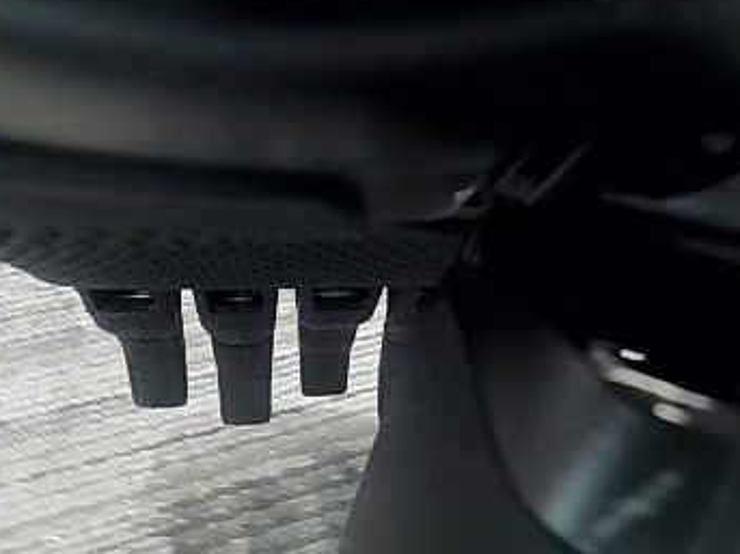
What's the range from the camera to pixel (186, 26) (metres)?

0.047 metres

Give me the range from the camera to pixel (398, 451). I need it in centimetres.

7.1 centimetres

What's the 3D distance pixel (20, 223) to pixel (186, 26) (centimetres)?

3.1 centimetres

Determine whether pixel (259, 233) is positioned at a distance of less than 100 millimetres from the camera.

yes

